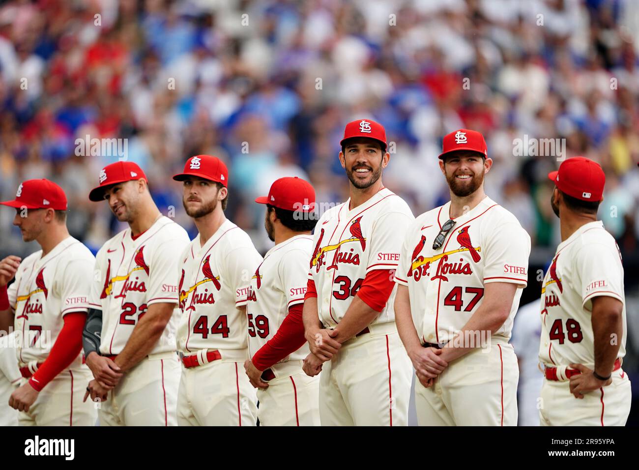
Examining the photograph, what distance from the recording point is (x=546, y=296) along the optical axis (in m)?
3.79

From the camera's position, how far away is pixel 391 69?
31.5 feet

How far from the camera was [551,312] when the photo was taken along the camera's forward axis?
12.3 feet

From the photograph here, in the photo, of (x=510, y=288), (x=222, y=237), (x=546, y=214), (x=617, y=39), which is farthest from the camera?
(x=617, y=39)

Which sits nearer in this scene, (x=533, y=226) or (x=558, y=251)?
(x=558, y=251)

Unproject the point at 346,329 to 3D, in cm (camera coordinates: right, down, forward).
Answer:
(13, 44, 383)

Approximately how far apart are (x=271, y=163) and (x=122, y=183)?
3.66 meters

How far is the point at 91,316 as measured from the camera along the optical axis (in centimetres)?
479

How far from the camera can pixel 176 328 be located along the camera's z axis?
4.69 meters

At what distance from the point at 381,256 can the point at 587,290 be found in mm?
943

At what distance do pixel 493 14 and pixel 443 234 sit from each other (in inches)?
279

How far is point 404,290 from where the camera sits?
3850mm

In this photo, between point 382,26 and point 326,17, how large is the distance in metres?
0.69

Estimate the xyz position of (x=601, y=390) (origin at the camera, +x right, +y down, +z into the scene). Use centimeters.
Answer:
(123, 68, 360)

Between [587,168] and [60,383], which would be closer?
[587,168]

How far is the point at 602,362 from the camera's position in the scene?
3.53 meters

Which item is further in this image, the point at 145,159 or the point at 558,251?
the point at 145,159

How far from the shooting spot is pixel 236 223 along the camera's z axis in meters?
7.80

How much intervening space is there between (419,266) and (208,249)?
1.27 m

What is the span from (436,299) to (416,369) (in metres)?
0.33

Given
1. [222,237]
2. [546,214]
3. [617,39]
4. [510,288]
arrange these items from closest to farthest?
[510,288]
[222,237]
[546,214]
[617,39]

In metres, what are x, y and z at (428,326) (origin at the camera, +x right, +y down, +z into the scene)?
(0.48, 0.41, 3.66)

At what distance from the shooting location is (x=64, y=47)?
10.1 m
